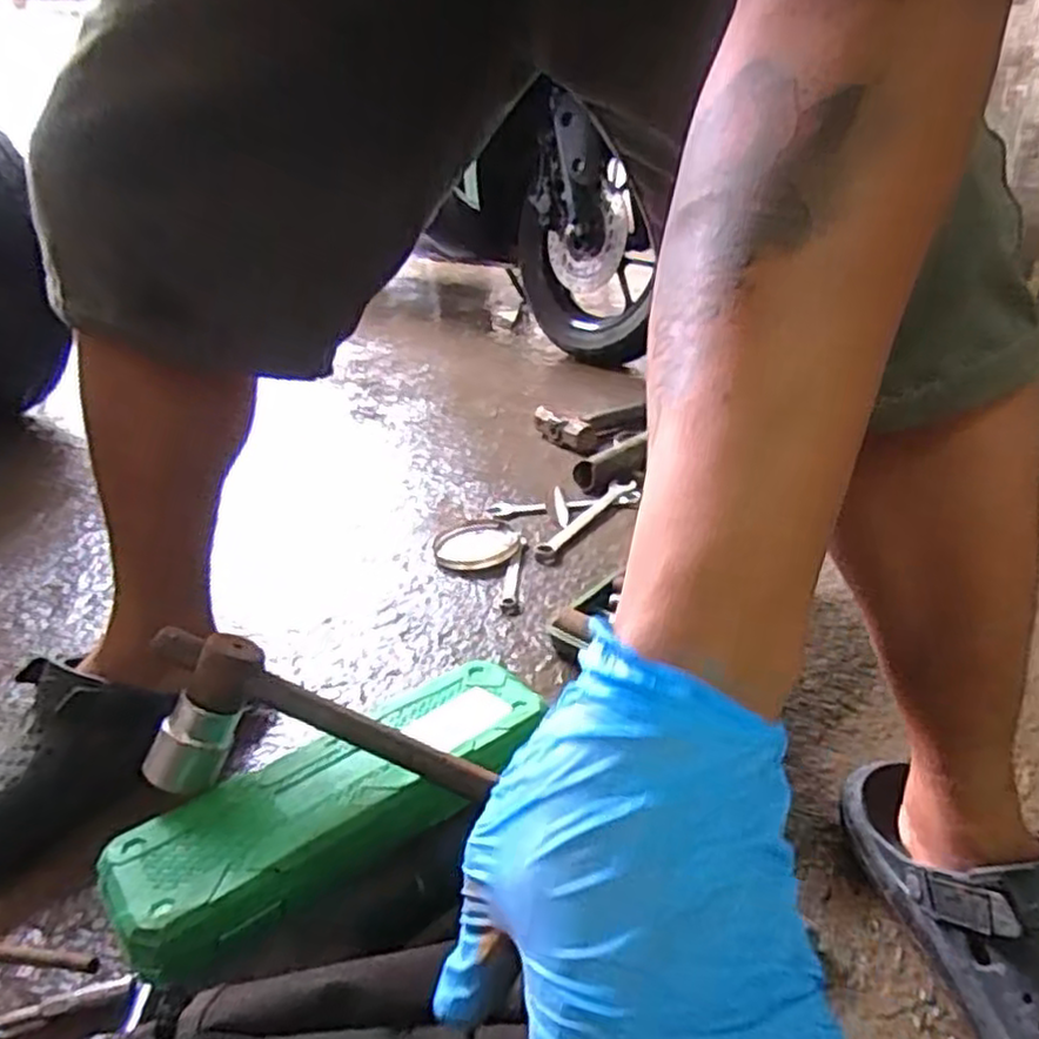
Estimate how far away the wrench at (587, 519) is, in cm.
107.8
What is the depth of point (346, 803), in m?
0.521
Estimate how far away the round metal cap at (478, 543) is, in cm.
102.3
